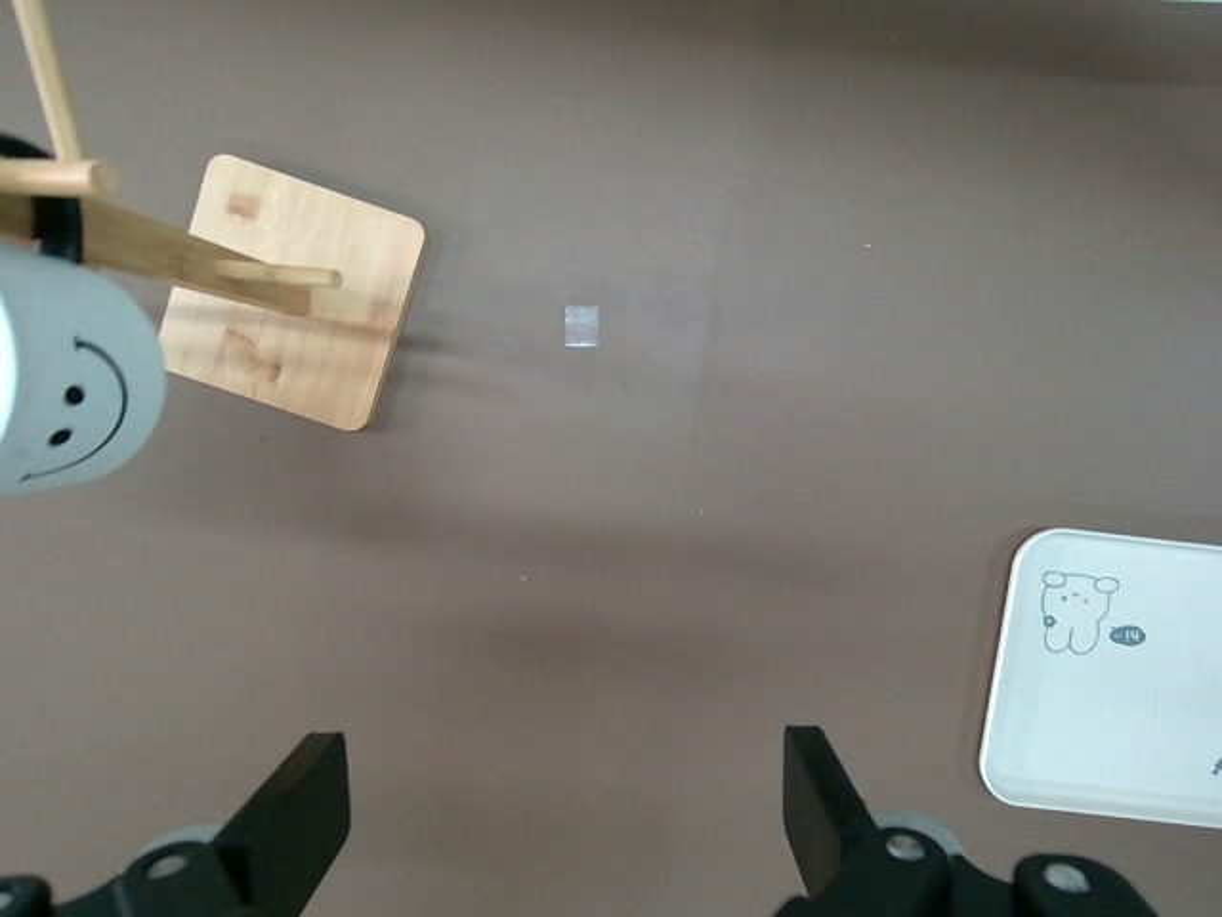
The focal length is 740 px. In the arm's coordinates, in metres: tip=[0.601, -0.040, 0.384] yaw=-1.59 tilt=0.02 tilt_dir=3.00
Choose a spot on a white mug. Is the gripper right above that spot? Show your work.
White mug: pixel (83, 367)
Spot straight below the gripper: (605, 495)
Gap right in the picture ≈ -0.165 m
Gap up in the picture ≈ 0.091 m
Picture right, in the arm's axes = (cos(yaw), sin(yaw)) = (cos(-1.59), sin(-1.59)) = (-0.019, -1.000)
Picture up, in the arm's axes = (-sin(yaw), cos(yaw)) = (1.000, -0.019)
Move = gap right * picture right + gap up * picture up = -0.165 * (-0.019, -1.000) + 0.091 * (1.000, -0.019) = (0.094, 0.163) m
Target = tip + move = (0.601, -0.040) + (0.094, 0.163) = (0.695, 0.123) m
Length of the move = sqrt(0.094^2 + 0.163^2) = 0.188 m
Lined up (within 0.02 m)? 0.188 >= 0.02, so no
